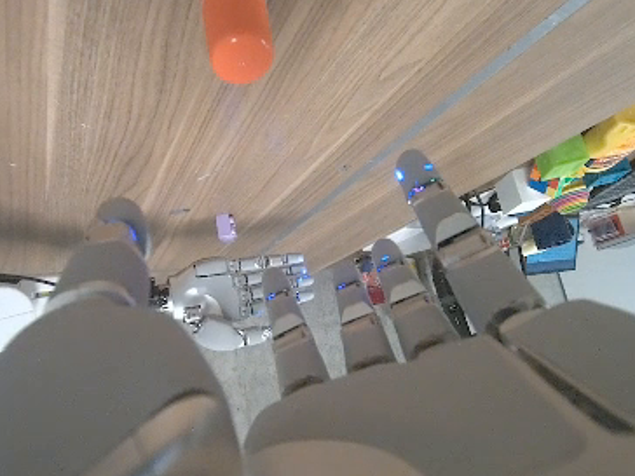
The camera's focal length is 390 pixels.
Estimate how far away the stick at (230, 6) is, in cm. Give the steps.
Physical size: about 2.5 cm
Endpoints: (201, 11), (265, 2)
Size in the image = sqrt((265 - 201)^2 + (11 - 2)^2) = 65 px
Depth = focal length * physical size / size in the image = 390 * 2.5 / 65 = 15.0 cm
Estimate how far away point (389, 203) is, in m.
0.644
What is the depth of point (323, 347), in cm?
117.1
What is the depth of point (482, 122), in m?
0.451
